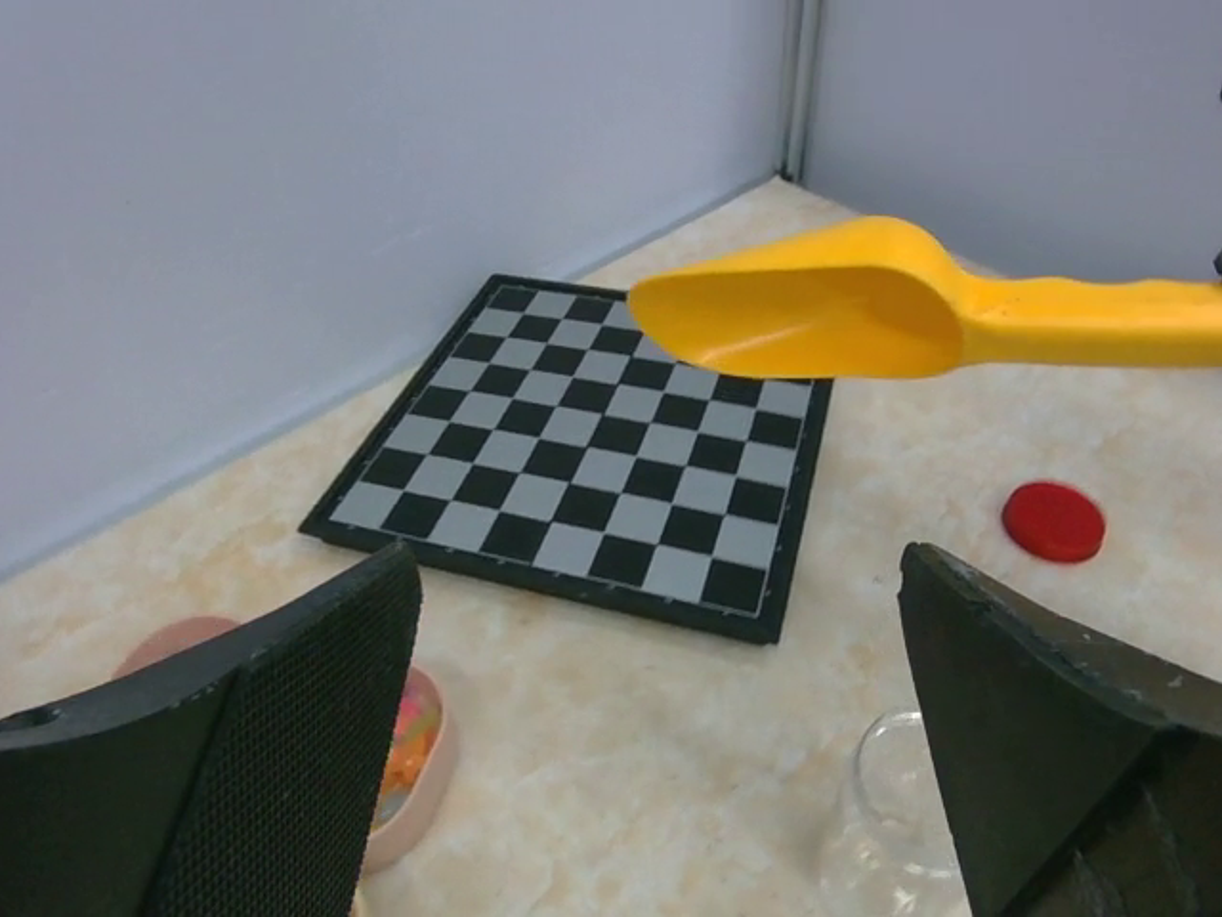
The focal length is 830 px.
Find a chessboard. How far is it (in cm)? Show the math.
Pixel: (587, 472)
Endpoints: (398, 399), (808, 497)
Apparent span = sqrt((808 - 398)^2 + (497 - 399)^2) = 422 px
True span: about 31.4 cm
Distance from the camera = focal length * true span / apparent span = 830 * 31.4 / 422 = 61.8 cm
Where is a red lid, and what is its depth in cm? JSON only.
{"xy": [1053, 516], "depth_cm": 54.8}
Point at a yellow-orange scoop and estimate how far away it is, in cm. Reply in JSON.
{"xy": [850, 300], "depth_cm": 27.6}
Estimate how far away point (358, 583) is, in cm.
12.1
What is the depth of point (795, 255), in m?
0.28
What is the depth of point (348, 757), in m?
0.11
